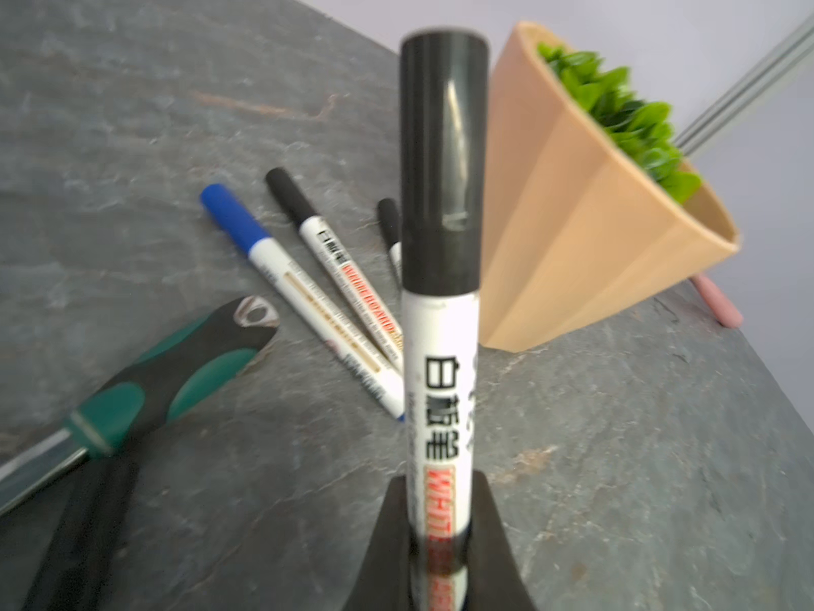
Question: If the black pen cap located at column 444, row 56 were spun around to face directly away from the green plant, which side of the picture would it be facing, right or left?
Answer: left

Question: Taking error as where the robot ended minus where it should be, in image x increasing rightward: if it should be at the black pen cap located at column 444, row 56 but ended at the green plant, is the error positive or negative?
Answer: positive

